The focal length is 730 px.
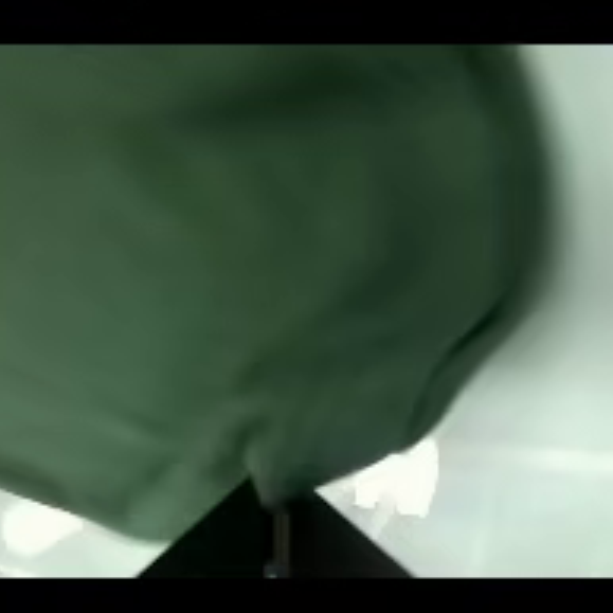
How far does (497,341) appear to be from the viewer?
0.168 metres

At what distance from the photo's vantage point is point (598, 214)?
142mm

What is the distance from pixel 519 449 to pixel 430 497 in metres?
0.032

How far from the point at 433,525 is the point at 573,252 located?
8.9 cm

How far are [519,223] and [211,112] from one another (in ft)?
0.237

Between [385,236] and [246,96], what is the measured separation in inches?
1.72

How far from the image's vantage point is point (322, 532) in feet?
0.487

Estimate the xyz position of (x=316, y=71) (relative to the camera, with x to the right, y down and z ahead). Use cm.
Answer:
(0.2, -4.9, 15.5)

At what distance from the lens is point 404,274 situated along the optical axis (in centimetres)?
17.0

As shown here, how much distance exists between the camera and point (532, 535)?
18.2cm

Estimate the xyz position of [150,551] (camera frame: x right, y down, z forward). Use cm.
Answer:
(-5.9, 9.3, 27.0)

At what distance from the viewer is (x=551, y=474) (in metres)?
0.173

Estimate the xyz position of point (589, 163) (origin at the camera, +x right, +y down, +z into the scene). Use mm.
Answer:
(52, -26, 140)

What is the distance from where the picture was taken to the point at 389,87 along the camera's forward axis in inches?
6.00

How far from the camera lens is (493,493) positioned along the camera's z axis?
184 millimetres

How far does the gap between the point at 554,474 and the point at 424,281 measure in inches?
2.16

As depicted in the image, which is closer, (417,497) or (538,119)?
(538,119)

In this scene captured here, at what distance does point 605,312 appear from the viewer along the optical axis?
149mm
